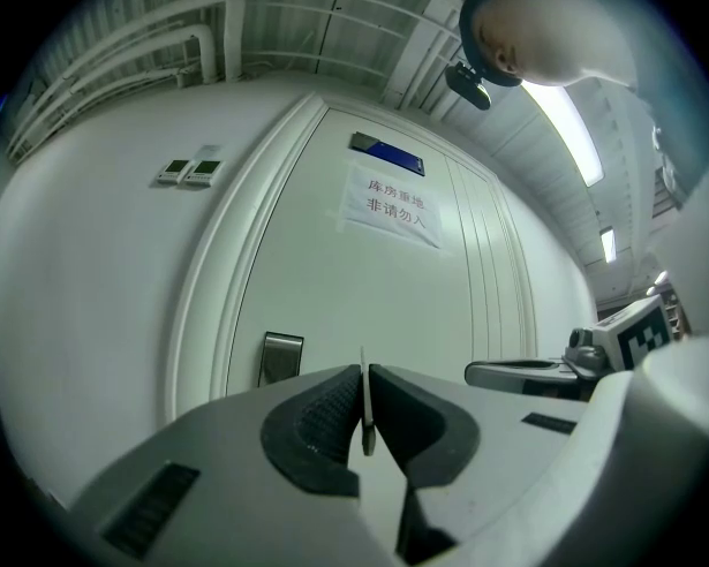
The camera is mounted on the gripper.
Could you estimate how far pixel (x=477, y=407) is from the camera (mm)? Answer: 51 millimetres.
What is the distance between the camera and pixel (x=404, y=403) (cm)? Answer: Close to 7.0 centimetres.
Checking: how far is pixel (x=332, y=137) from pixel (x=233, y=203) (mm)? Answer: Approximately 411 millimetres.
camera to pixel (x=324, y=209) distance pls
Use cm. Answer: 40.0 centimetres or so.
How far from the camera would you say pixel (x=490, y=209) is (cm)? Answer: Depth: 65.2 centimetres.
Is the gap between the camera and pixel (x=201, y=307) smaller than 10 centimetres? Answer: No.
